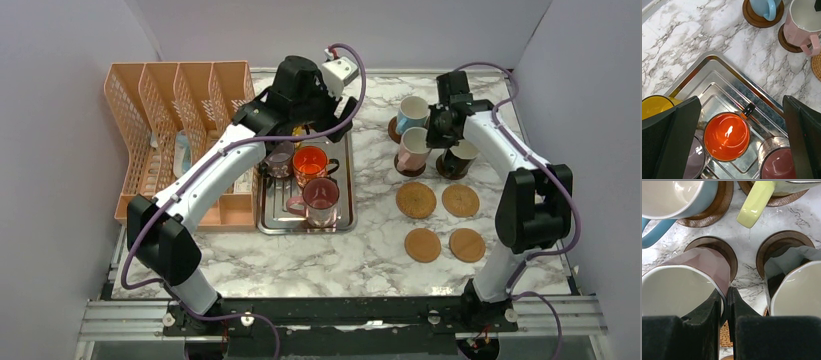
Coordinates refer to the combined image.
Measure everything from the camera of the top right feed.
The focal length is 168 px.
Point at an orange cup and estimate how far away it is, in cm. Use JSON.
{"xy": [726, 136], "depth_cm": 34.9}
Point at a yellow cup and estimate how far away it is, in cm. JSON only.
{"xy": [651, 108], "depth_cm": 34.9}
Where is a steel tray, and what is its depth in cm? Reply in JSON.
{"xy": [718, 61], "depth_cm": 42.3}
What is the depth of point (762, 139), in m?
0.39
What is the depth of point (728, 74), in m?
0.42
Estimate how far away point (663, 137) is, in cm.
8.5
